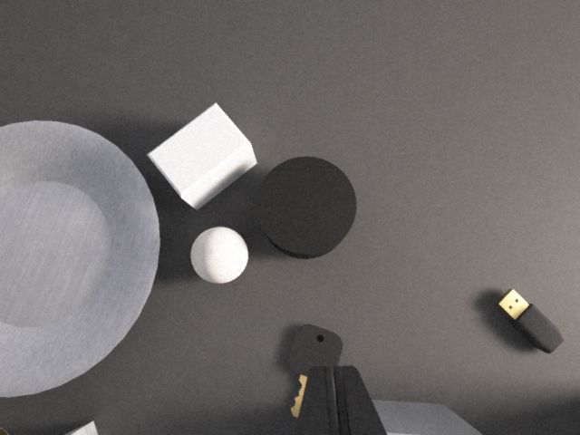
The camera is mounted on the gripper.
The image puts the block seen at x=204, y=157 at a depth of 205 millimeters.
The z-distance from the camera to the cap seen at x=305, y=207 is 204 millimeters.
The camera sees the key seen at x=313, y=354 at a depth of 214 millimeters.
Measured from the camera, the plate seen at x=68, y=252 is 228 millimeters away.
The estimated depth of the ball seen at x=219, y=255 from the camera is 199 millimeters.
